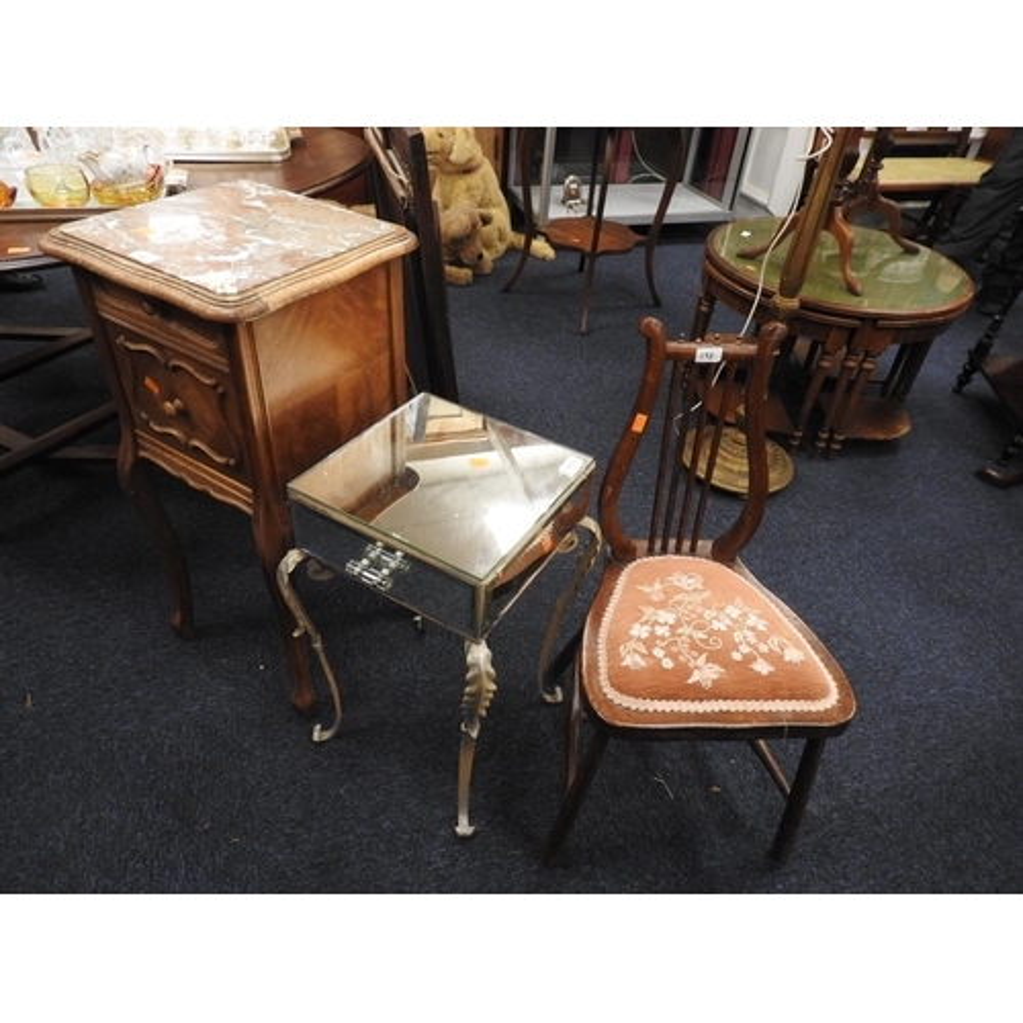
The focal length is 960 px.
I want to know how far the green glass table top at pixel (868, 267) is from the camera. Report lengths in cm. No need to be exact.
229 cm.
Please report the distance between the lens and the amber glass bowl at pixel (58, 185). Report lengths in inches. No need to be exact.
70 in.
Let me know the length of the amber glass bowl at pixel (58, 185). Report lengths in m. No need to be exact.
0.12 m.
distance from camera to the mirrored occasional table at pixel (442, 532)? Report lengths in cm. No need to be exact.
132 cm.
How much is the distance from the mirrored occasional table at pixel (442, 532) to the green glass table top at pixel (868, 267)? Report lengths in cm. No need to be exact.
149 cm.
